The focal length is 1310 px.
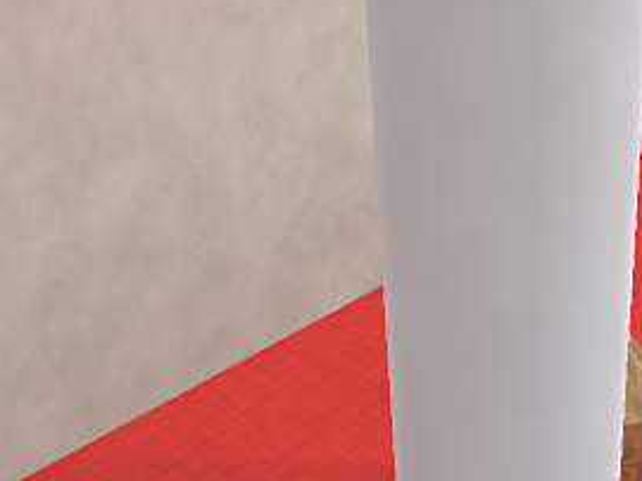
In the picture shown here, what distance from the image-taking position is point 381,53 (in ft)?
0.956

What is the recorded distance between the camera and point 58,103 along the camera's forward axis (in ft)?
3.542

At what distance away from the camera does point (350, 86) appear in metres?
1.284

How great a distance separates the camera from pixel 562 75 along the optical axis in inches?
10.81

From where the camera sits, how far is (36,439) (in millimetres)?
1174

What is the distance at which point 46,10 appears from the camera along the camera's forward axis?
1.047m
